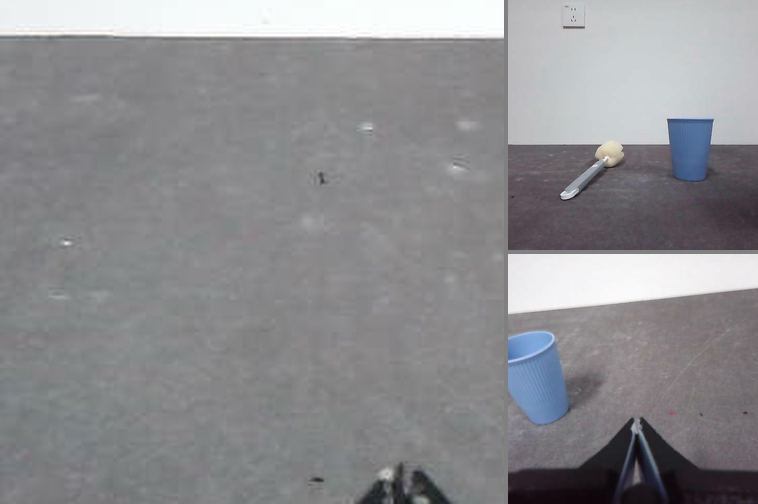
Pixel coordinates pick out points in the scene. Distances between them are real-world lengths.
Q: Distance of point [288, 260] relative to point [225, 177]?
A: 0.100 m.
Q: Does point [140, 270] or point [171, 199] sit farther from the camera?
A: Point [171, 199].
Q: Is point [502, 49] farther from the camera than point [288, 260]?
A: Yep.
